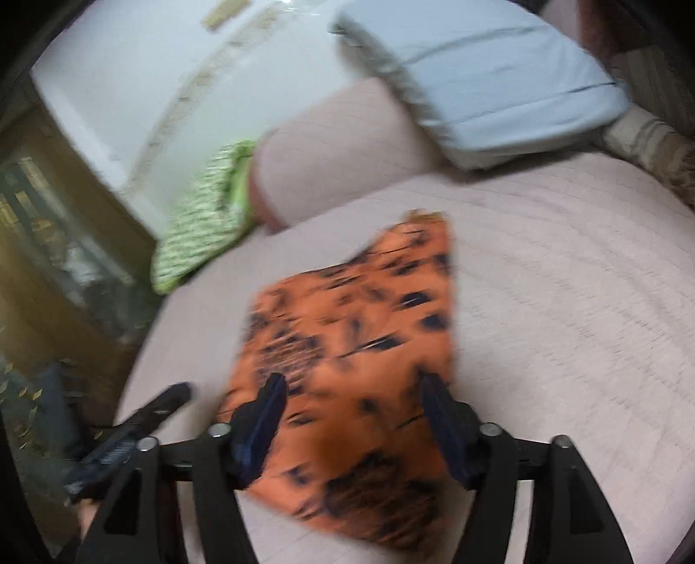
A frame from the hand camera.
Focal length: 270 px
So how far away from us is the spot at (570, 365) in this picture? 0.141 meters
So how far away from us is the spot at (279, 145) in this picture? 0.530 meters
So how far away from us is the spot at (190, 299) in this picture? 0.693 meters
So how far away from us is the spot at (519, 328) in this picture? 0.183 meters
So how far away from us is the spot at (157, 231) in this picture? 1.131 meters
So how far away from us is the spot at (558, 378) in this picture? 0.141 meters
